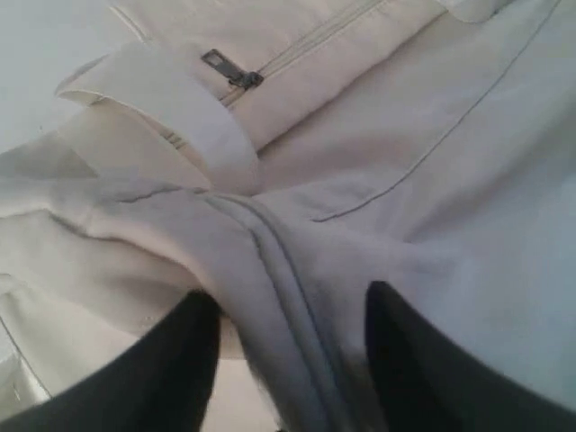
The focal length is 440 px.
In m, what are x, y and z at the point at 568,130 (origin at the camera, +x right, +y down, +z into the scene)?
(0.174, -0.041, 0.276)

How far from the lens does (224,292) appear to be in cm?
10.3

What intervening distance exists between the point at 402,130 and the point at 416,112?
1.6 centimetres

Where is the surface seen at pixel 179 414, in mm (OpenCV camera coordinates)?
(-20, 41, 85)

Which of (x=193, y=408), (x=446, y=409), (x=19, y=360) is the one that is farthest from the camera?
(x=19, y=360)

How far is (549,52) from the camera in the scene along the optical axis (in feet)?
0.939

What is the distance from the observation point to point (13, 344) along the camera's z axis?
245 millimetres

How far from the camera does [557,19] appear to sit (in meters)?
0.286

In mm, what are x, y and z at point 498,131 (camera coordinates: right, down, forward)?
(132, -40, 279)

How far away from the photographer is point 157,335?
88 mm

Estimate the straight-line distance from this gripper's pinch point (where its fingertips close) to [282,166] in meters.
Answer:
0.156

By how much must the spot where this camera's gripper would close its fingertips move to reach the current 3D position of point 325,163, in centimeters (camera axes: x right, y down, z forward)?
(2.2, -5.2, 14.8)

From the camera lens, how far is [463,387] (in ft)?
0.232

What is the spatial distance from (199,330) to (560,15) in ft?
1.006

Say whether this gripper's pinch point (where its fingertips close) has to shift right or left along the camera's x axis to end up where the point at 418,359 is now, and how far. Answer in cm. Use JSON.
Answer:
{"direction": "right", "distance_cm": 2.2}

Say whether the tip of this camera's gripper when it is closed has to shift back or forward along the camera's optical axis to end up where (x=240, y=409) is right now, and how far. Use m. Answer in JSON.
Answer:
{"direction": "forward", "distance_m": 0.117}

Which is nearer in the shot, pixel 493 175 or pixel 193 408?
pixel 193 408

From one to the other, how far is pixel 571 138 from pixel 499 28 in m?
0.083

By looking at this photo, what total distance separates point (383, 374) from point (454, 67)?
239 mm

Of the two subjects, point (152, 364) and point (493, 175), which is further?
point (493, 175)

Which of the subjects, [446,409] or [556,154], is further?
[556,154]

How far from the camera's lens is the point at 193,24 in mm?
300

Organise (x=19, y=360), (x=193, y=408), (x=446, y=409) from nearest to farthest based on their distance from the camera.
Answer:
1. (x=446, y=409)
2. (x=193, y=408)
3. (x=19, y=360)

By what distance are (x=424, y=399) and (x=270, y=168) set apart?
0.199 meters

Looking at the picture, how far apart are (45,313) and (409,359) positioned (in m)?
0.223

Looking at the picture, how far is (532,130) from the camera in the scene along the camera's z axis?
277mm

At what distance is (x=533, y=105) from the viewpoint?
282 mm
